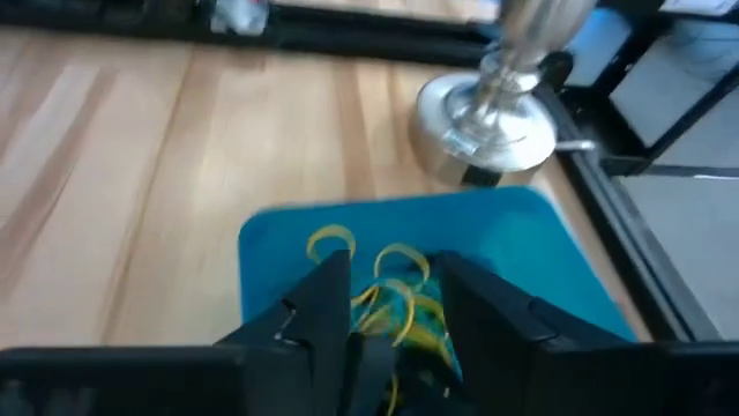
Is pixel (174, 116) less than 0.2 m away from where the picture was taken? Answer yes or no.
no

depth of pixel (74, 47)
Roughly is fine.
0.35 m

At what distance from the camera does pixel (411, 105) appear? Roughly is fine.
0.37 m

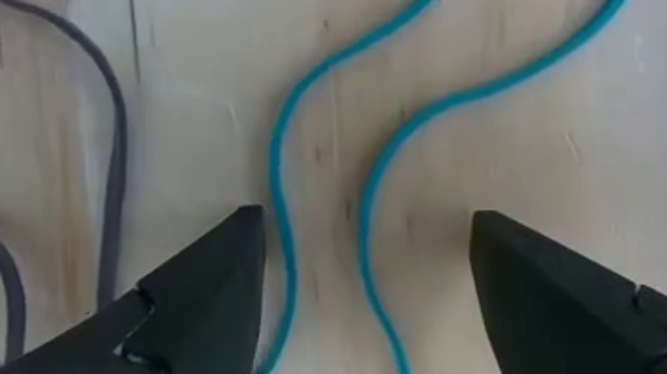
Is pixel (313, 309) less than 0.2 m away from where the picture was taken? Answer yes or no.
yes

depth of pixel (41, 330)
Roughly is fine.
0.09 m

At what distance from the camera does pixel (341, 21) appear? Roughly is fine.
0.09 m

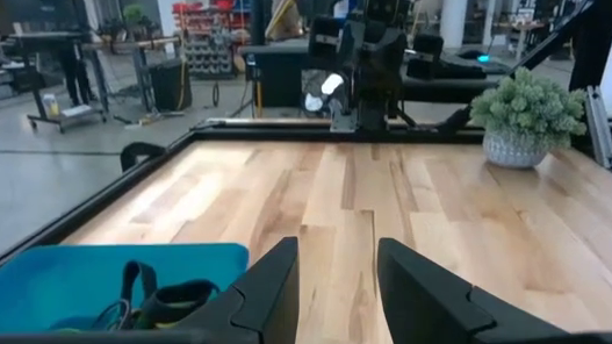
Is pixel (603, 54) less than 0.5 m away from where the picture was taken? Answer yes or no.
no

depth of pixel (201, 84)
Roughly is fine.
4.27 m

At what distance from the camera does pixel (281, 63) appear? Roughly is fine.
1.15 m

